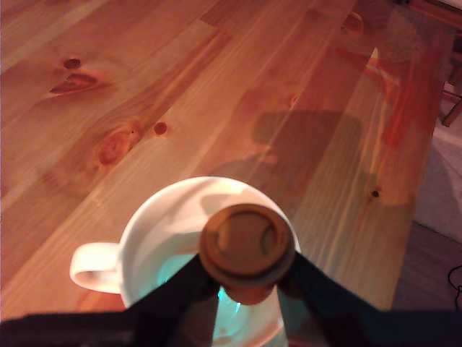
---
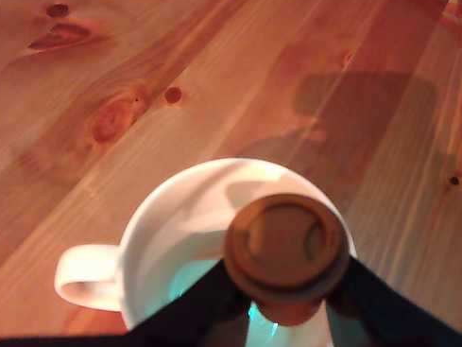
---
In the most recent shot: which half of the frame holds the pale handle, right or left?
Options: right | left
left

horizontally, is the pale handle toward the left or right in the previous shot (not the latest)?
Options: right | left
left

